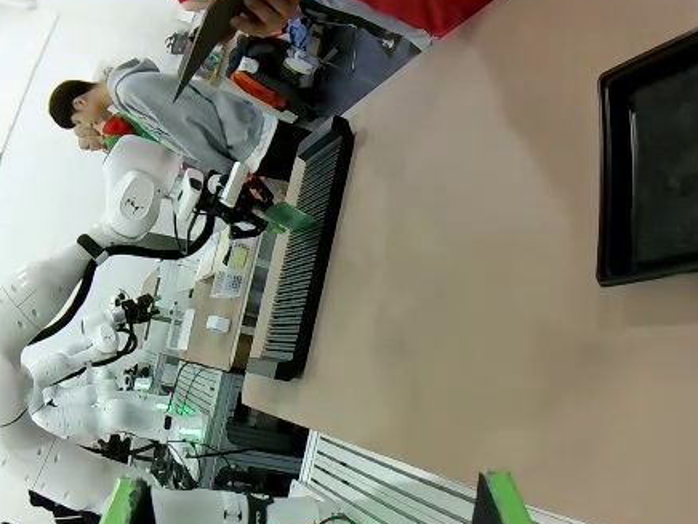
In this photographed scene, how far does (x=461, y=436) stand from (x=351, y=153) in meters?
0.62

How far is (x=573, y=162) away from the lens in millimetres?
513

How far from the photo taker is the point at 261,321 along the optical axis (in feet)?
3.88

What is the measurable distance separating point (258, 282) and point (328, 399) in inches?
51.38

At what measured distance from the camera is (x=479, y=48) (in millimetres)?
719

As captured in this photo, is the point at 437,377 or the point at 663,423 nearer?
the point at 663,423

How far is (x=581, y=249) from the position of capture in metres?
0.47

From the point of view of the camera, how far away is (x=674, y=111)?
1.286ft

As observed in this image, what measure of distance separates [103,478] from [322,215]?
1.999ft

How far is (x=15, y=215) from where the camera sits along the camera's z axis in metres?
4.68

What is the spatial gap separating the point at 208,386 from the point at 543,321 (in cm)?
194.1

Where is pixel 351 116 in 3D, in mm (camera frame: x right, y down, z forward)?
(7, -281, 1090)

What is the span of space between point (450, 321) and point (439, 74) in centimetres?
38.3

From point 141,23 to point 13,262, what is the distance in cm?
262.1

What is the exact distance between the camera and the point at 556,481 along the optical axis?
0.42 meters

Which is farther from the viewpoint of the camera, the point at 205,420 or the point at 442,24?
the point at 205,420

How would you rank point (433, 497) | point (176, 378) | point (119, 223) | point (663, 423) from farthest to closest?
point (176, 378), point (119, 223), point (433, 497), point (663, 423)

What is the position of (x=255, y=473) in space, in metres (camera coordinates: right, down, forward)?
(-0.380, 0.869, 2.240)

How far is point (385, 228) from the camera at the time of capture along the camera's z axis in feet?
2.71

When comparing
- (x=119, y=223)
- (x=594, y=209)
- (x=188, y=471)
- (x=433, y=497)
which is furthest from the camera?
(x=188, y=471)

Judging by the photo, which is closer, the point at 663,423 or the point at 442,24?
the point at 663,423

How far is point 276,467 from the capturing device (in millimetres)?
2120

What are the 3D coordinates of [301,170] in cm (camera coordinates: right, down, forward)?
(-10.1, -20.0, 124.3)
